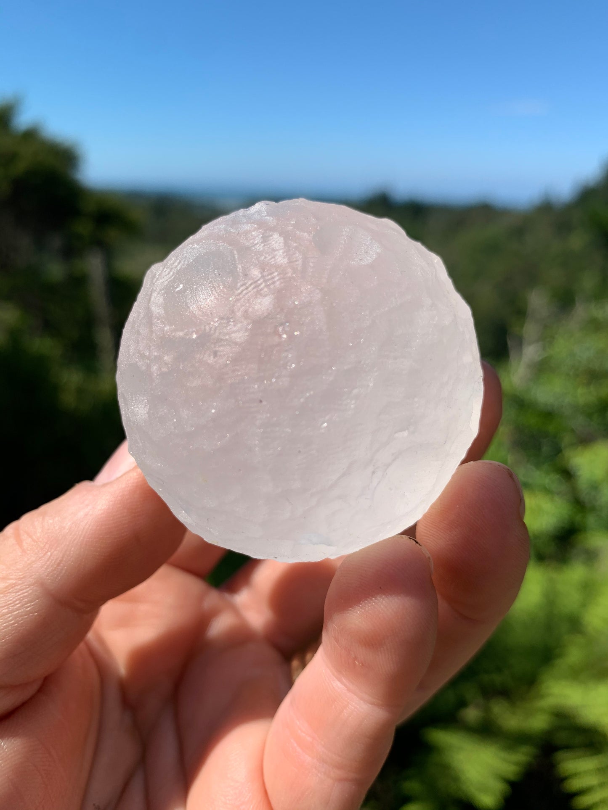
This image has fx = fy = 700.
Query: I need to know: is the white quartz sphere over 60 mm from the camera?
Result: yes
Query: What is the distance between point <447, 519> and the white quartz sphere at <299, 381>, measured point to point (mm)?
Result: 37
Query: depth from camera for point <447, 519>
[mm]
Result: 119
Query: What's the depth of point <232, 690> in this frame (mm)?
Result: 137
